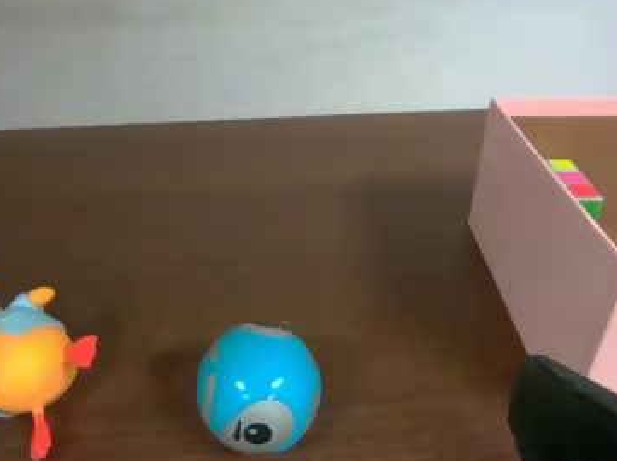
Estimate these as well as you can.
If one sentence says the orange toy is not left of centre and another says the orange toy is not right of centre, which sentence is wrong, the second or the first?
The first.
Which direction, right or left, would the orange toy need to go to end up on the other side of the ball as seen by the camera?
Right.
